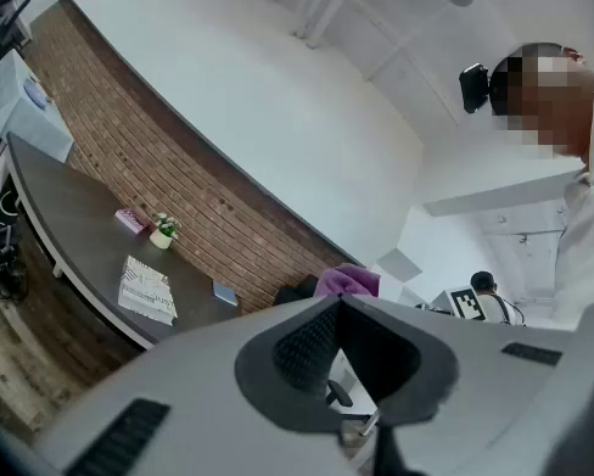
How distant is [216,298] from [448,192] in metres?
1.761

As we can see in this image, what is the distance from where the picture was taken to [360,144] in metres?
1.384

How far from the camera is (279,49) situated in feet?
3.704

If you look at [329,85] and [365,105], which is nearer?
[329,85]

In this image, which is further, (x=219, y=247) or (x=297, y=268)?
(x=297, y=268)

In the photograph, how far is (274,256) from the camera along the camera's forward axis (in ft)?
4.395

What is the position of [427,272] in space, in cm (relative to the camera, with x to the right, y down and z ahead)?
(127.2, 38.9, 155.3)

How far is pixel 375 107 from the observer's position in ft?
4.741

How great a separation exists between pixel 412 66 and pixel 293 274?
2.194 meters

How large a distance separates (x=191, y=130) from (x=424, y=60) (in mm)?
2100

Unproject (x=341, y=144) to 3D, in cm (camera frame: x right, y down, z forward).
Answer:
(34.2, -75.6, 132.4)

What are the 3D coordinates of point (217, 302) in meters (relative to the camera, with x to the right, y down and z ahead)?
(-0.408, 0.332, 0.932)

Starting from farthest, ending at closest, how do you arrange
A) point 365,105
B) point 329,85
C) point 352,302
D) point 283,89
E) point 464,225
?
1. point 464,225
2. point 365,105
3. point 329,85
4. point 283,89
5. point 352,302

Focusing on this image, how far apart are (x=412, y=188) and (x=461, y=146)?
25.89 inches

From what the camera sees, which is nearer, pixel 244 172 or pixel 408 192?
pixel 244 172

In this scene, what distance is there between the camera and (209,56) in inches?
38.45

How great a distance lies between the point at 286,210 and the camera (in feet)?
4.444

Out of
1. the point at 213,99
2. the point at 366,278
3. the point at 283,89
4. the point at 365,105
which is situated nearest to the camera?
the point at 366,278

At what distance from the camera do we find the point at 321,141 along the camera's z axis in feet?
4.180

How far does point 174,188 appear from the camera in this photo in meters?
1.123

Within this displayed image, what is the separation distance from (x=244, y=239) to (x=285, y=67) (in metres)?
1.428

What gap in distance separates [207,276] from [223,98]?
120.2 cm

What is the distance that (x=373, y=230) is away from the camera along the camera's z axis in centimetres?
141.9
